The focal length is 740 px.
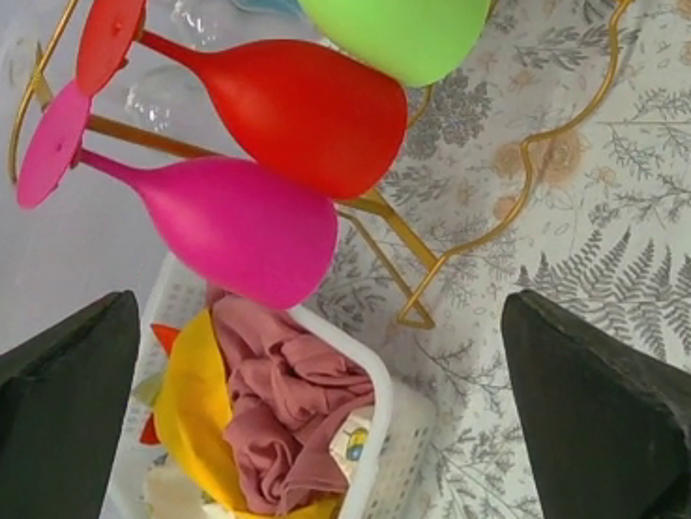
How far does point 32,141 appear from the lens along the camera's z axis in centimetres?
39.3

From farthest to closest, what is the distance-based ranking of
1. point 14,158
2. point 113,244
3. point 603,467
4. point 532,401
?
point 113,244 → point 14,158 → point 532,401 → point 603,467

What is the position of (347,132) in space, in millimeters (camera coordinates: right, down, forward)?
(1, -71, 403)

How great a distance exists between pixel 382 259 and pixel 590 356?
1.808 ft

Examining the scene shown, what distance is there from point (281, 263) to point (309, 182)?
0.162 ft

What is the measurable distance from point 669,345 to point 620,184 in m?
0.114

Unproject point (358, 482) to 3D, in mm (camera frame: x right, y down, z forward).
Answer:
(8, 146, 493)

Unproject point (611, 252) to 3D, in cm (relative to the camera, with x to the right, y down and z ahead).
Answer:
(18.0, -0.6, 50.3)

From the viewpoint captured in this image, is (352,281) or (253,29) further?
(352,281)

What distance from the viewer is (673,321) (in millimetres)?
465

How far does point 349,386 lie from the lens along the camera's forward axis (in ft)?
1.776

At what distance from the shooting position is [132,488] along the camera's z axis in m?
0.723

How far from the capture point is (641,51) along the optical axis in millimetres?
512

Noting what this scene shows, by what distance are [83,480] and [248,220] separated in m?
0.299

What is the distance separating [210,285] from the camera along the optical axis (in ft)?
2.349

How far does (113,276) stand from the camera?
0.803 meters

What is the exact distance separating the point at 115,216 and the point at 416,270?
35.3 centimetres

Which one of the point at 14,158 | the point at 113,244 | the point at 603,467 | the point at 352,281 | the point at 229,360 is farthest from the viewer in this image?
the point at 113,244

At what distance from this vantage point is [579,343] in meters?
0.112

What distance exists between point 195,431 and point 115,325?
0.518 metres

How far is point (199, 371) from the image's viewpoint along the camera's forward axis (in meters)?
0.657

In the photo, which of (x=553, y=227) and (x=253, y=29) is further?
(x=553, y=227)

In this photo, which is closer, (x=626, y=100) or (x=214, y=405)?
(x=626, y=100)
